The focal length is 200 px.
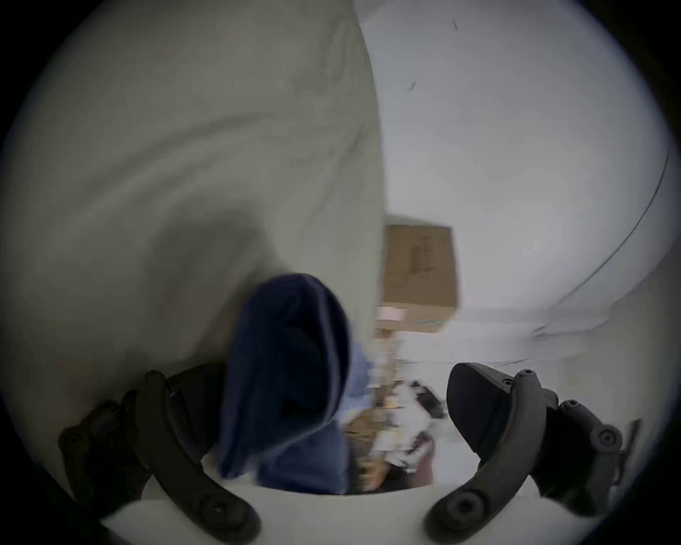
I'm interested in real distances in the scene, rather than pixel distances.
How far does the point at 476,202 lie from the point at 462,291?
4.033 ft

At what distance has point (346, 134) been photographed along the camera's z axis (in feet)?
0.86

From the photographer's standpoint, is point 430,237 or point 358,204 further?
point 430,237

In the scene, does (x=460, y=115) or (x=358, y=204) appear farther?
(x=460, y=115)

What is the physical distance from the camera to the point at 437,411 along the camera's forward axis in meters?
0.35

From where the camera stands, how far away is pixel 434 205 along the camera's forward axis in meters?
1.17

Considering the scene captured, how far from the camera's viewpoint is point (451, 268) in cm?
115.2

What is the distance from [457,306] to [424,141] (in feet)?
2.99

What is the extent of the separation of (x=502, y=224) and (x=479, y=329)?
2.33m

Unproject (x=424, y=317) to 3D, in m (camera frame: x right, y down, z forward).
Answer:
(0.525, 0.276, 1.182)

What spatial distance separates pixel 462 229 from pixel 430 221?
0.847 feet

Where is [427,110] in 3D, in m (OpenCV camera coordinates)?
(0.401, -0.758, 0.680)

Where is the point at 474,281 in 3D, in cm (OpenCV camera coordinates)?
(135.9, 8.6, 176.2)

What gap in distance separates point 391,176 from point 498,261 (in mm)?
1249

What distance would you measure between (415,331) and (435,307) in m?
0.47

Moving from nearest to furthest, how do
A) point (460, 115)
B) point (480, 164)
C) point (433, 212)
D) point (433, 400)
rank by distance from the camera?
point (433, 400), point (460, 115), point (480, 164), point (433, 212)

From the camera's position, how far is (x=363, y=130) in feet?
1.24

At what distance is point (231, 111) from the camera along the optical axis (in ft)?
0.23

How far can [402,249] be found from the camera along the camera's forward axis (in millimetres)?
1282

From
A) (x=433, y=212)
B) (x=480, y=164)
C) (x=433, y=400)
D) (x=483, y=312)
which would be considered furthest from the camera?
(x=483, y=312)

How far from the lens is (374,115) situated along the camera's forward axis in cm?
57.9

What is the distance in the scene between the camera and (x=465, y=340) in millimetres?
2894

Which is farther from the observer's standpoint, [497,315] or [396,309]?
[497,315]
